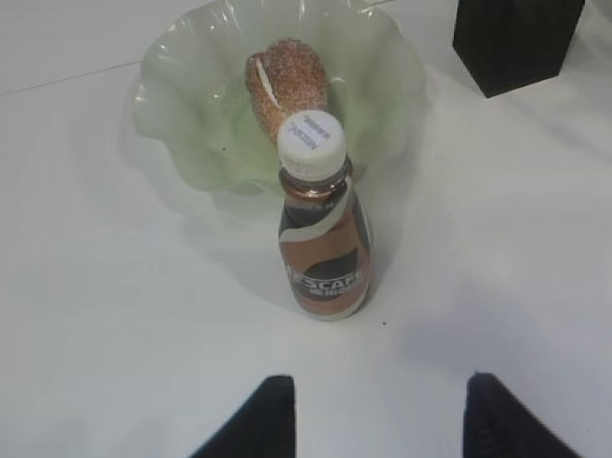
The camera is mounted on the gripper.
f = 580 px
* **the bread left-right relation to gripper:** Left
* **Own-frame vertical end effector shift toward the pen holder at pixel [511, 44]:** Up
* **the pen holder at pixel [511, 44] lateral offset from jaws:** 105 millimeters right
* **gripper advance to level with the pen holder at pixel [511, 44]:** 384 millimeters
* **the bread approach depth from fingertips:** 343 millimeters
